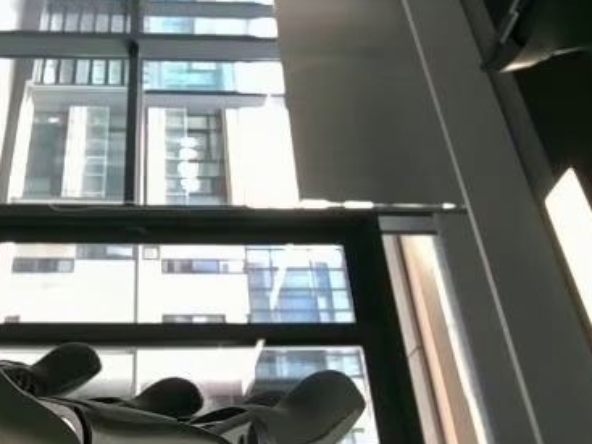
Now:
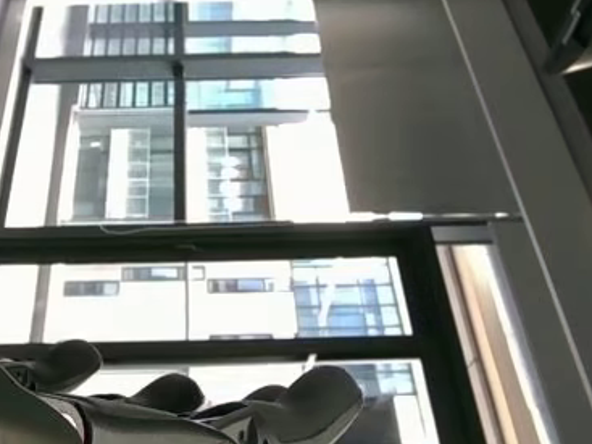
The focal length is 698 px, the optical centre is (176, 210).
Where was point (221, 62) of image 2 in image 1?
[181, 42]
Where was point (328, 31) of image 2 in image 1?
[285, 16]
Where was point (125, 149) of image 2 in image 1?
[82, 126]
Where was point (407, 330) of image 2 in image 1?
[354, 316]
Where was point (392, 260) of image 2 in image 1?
[341, 248]
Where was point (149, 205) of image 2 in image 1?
[106, 184]
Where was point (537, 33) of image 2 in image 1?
[489, 28]
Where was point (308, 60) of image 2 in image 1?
[268, 45]
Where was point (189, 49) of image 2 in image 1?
[149, 28]
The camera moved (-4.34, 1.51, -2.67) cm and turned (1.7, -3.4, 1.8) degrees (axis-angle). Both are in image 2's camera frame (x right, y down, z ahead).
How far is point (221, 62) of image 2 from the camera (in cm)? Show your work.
Same point in image 1: (181, 42)
Lens distortion: small
Without the rotation = (181, 42) rotated by (-1.7, 3.4, -1.8) degrees = (217, 63)
Disparity in x = 217 - 221 = -4 px, too small to triangulate
Estimated depth: about 474.6 cm
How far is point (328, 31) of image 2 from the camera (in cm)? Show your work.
Same point in image 1: (285, 16)
Lens distortion: small
Without the rotation = (285, 16) rotated by (-1.7, 3.4, -1.8) degrees = (321, 32)
Disparity in x = 321 - 328 = -7 px, too small to triangulate
Estimated depth: about 458.1 cm
